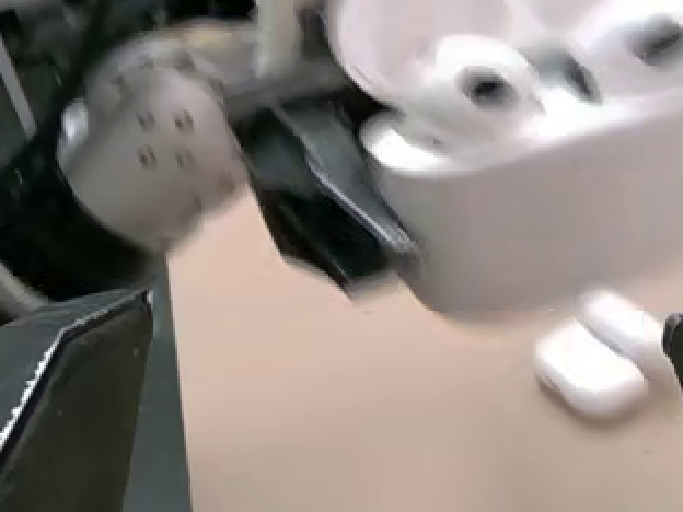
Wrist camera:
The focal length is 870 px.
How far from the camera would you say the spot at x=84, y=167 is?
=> 27.3 cm.
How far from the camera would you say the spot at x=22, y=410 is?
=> 6.6 cm.
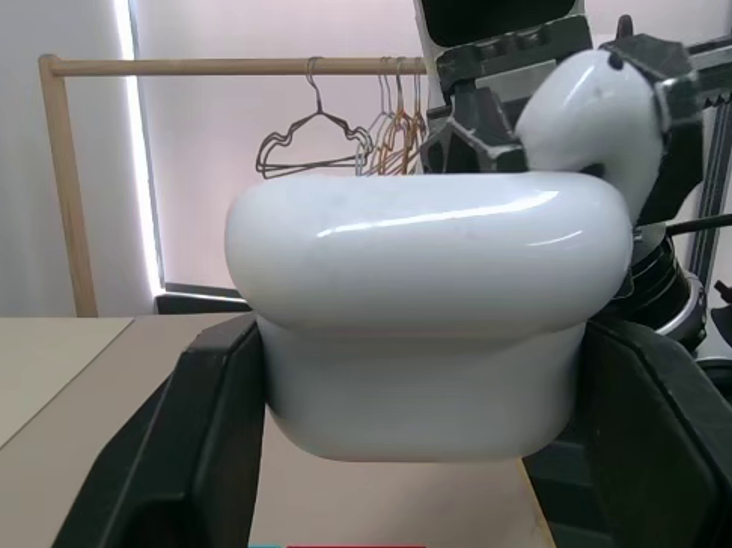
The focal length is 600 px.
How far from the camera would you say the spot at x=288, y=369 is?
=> 8.9 cm.
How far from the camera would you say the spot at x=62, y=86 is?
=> 95.0 cm.
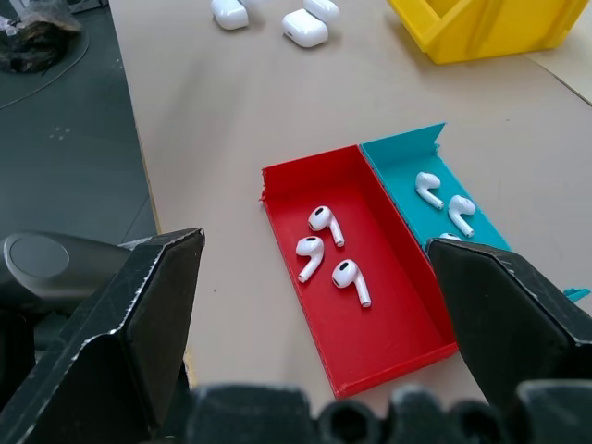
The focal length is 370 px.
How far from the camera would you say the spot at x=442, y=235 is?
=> 24.2 cm.
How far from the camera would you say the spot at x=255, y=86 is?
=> 34.8 cm.
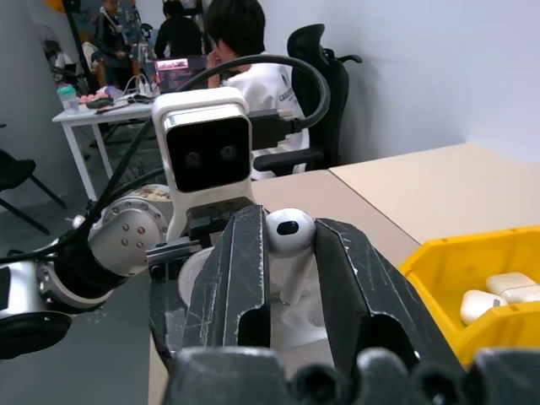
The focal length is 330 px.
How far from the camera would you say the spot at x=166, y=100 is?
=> 15.5 cm.
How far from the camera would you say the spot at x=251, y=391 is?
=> 4.2 cm.
